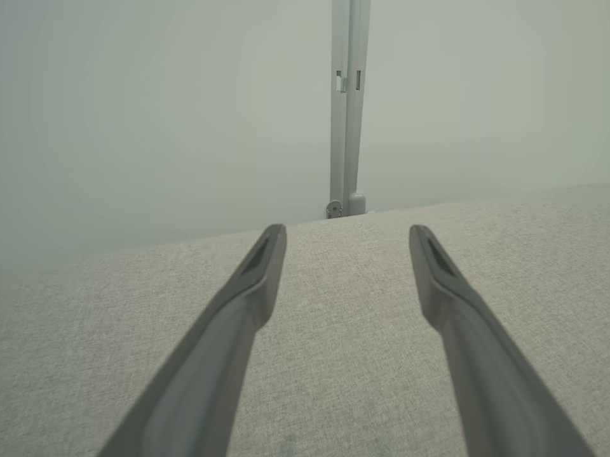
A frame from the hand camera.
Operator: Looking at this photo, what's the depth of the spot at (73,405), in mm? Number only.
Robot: 191
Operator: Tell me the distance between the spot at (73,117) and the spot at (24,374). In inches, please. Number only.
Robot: 17.5
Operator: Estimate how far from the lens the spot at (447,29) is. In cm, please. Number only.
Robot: 55.5
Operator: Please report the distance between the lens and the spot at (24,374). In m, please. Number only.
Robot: 0.210
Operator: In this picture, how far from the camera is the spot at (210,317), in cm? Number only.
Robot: 7.3
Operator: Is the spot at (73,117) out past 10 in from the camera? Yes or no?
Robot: Yes
